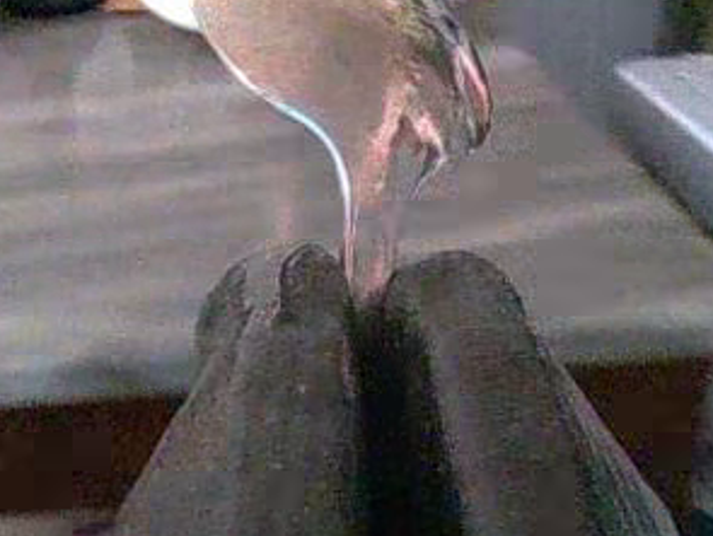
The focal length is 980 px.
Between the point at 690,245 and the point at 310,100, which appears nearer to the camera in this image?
the point at 310,100

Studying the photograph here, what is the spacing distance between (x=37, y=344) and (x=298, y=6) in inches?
8.38

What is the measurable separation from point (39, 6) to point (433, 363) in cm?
79.5

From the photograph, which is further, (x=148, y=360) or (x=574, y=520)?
(x=148, y=360)

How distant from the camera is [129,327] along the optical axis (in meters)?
0.311

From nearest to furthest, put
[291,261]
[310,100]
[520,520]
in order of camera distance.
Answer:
[520,520]
[291,261]
[310,100]

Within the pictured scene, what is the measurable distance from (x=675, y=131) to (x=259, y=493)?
0.437m

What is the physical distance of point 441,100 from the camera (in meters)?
0.120

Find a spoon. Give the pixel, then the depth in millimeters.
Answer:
(341, 37), 123 millimeters

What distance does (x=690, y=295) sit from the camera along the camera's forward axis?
0.307m

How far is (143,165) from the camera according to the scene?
43.0cm

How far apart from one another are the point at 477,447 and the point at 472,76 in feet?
0.220

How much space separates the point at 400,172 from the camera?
11.4cm

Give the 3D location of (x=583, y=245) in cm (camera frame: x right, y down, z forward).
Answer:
(7.6, -0.8, 33.7)

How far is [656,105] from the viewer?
484mm

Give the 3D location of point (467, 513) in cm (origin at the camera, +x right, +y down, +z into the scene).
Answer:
(0.7, 1.5, 6.2)

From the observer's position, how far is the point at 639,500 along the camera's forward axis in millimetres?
66

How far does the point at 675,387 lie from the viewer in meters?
0.314
